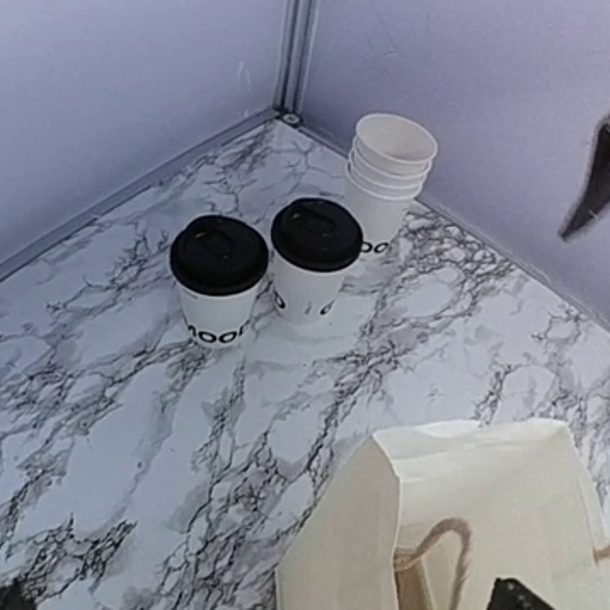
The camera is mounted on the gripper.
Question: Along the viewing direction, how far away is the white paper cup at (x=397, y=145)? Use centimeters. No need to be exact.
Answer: ~59 centimeters

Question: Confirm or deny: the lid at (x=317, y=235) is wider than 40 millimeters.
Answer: Yes

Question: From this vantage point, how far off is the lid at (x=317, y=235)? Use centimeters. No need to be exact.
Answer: ~53 centimeters

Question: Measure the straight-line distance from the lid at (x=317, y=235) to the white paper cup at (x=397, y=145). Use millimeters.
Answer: ~156 millimeters

